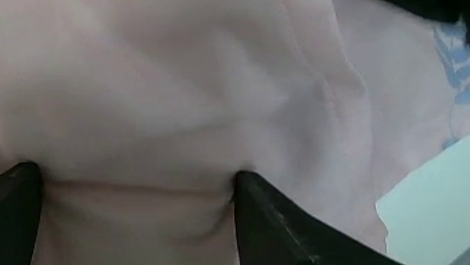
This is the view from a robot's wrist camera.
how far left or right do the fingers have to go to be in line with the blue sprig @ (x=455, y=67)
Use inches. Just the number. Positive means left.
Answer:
-6
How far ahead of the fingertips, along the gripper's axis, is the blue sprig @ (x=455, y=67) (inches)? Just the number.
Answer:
4
